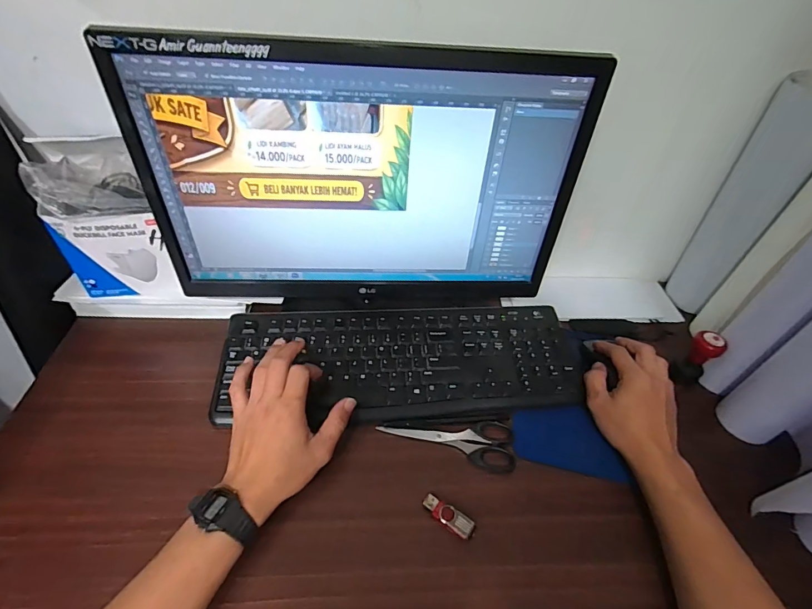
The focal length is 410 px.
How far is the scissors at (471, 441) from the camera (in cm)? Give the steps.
Edges: (376, 429), (511, 429)
Physical span across the line of sight ≈ 15.3 cm
Apparent span = 511 − 376 = 135 px
Depth = focal length × physical span ÷ apparent span = 410 × 15.3 ÷ 135 = 46.5 cm
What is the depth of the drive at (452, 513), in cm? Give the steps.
Edges: (423, 499), (473, 533)
Physical span across the line of sight ≈ 5.9 cm
Apparent span = √((473 − 423)² + (533 − 499)²) = 60 px
Depth = focal length × physical span ÷ apparent span = 410 × 5.9 ÷ 60 = 40.3 cm
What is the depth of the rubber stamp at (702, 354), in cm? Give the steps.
Edges: (684, 372), (721, 335)
Physical span across the line of sight ≈ 6.7 cm
Apparent span = √((721 − 684)² + (372 − 335)²) = 52 px
Depth = focal length × physical span ÷ apparent span = 410 × 6.7 ÷ 52 = 52.8 cm
